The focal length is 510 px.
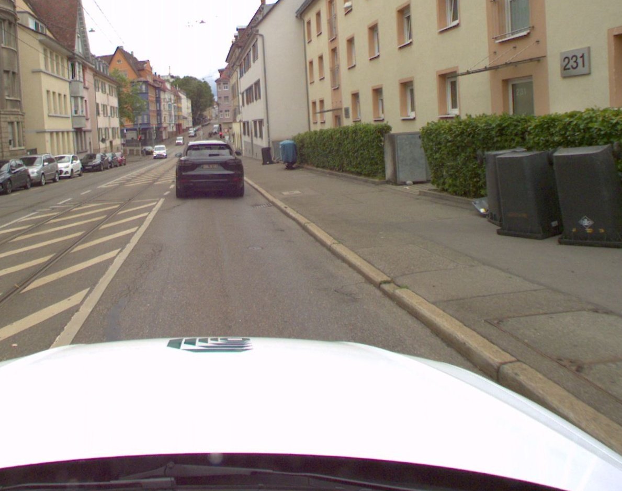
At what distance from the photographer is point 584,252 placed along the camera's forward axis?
5957mm

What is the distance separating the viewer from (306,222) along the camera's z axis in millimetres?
9071

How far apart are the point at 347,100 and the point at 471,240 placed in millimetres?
20028

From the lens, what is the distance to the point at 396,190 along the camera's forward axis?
12791 mm

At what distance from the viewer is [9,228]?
9756 millimetres

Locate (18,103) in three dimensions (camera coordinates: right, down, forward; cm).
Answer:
(-1893, -877, 2891)

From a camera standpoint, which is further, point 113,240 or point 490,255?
point 113,240

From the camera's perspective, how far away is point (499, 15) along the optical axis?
1282 centimetres

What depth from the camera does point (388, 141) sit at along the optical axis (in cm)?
1374

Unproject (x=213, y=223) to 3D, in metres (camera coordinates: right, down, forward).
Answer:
(-1.88, -0.40, 9.53)

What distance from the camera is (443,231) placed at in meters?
7.44

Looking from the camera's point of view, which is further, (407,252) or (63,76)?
(63,76)

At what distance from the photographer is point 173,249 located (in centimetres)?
714

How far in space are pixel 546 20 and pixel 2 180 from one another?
1881 centimetres

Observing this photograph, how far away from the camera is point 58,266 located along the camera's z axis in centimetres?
631

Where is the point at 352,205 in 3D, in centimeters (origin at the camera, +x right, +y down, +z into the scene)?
(75, -84, 1078)

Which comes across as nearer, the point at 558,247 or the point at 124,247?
the point at 558,247

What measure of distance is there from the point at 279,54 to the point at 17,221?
2670 cm

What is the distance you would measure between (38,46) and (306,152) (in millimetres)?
24161

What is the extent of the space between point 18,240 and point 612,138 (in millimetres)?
8750

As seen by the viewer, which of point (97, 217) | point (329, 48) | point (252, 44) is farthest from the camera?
point (252, 44)

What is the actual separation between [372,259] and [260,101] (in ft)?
103

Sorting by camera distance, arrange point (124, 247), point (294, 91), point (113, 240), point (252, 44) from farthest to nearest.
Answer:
point (252, 44)
point (294, 91)
point (113, 240)
point (124, 247)
